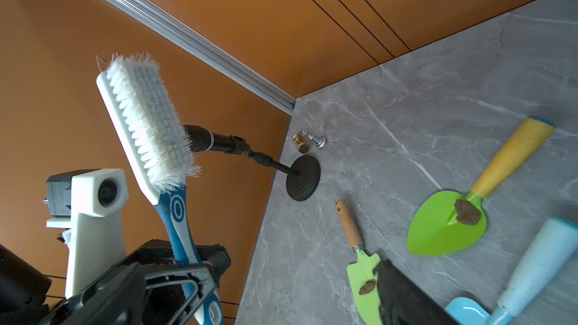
### Which direction along the image's vertical axis must the gripper shift to point at the brush seen at (153, 135)?
[A] up [B] down
A

### how far till the fingertips are even with the yellow handle seen at (535, 131)
[A] 336 mm [B] 1208 mm [C] 638 mm [D] 178 mm
D

### How far am I from the green trowel seen at (361, 269), measured at the fingertips?
[A] 192 mm [B] 372 mm
B

### how far do the fingers have to go forward to get to the brush seen at (153, 135)
[A] 147 mm [B] 75 mm
B

